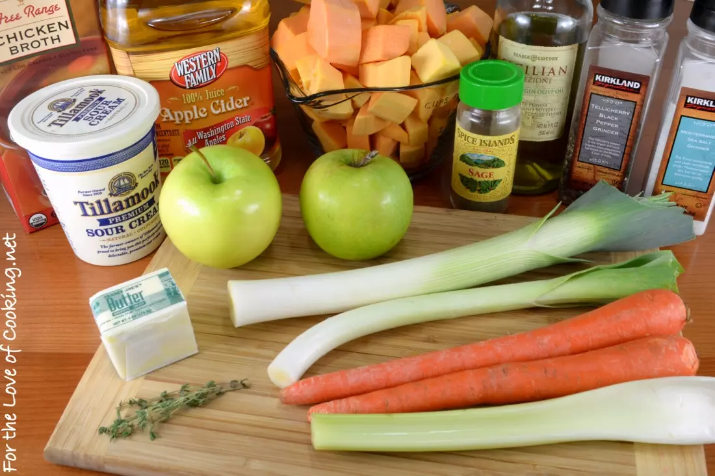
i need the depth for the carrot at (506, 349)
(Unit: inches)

23.9

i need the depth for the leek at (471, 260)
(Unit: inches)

25.9

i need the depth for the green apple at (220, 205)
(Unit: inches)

24.9

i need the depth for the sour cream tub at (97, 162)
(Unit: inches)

25.0

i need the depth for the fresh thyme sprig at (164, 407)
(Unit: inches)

22.9

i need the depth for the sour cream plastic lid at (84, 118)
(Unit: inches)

25.6

